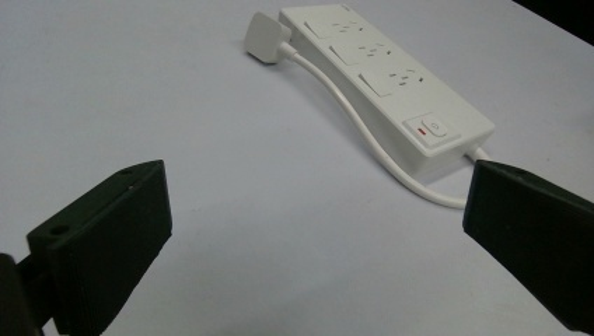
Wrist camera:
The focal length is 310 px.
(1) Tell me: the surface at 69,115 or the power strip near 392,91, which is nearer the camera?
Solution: surface at 69,115
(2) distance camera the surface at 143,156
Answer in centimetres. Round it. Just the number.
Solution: 19
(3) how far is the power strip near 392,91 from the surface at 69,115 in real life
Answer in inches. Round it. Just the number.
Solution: 9
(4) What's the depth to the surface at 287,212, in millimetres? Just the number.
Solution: 184
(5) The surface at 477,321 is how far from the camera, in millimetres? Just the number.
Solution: 163
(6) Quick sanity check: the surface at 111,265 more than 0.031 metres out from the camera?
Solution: yes
